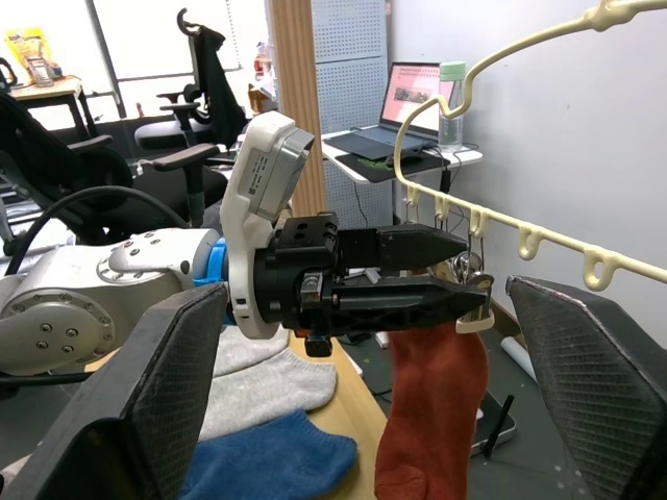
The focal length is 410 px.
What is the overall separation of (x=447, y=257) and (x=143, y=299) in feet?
0.572

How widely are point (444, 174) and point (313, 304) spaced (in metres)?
1.031

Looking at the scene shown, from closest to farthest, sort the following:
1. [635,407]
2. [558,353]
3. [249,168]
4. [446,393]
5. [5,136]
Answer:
[635,407] → [558,353] → [249,168] → [446,393] → [5,136]

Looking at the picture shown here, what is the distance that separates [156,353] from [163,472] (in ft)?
0.065

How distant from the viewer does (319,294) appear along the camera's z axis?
0.195 meters

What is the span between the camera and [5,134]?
1114mm

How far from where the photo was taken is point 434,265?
253mm

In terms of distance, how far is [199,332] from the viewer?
3.37 inches

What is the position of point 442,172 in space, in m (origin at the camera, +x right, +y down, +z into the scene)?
(0.308, -0.215, 1.152)

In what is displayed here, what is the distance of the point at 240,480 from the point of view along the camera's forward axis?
33.8 centimetres

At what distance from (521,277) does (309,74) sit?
47.4 cm

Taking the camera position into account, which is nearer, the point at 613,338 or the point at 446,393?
the point at 613,338

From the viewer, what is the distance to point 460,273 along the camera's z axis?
0.234 m

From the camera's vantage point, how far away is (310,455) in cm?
35.6

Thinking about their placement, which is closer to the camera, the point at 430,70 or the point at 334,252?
the point at 334,252

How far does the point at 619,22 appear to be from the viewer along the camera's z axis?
147 millimetres

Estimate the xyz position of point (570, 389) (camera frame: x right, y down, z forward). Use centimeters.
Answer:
(4.7, 2.8, 8.0)

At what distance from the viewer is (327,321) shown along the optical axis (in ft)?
0.658

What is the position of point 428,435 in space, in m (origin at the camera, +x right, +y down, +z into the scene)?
(0.070, 0.139, 0.299)

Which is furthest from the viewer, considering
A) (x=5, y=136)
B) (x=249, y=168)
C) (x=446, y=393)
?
(x=5, y=136)

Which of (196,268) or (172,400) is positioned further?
(196,268)
